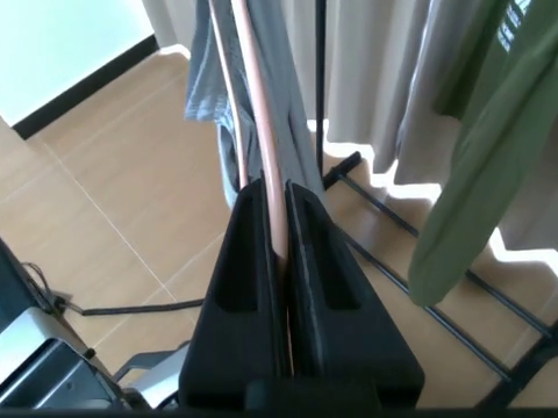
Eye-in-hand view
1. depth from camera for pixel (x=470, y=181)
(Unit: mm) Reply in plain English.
Pixel (x=470, y=181) has a depth from the camera of 517mm.
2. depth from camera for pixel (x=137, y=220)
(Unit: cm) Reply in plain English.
The z-distance from the camera to pixel (x=137, y=220) is 133.7cm.
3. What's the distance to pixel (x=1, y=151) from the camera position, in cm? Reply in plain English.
From where the picture was taken, pixel (x=1, y=151) is about 162.1cm away.
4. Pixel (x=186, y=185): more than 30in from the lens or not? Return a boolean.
true
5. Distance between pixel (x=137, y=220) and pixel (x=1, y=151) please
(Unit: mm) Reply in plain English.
From pixel (x=137, y=220) to pixel (x=1, y=151) it is 867mm.
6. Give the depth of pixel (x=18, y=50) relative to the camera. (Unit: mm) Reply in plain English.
From where the picture was taken, pixel (x=18, y=50) is about 1468mm away.
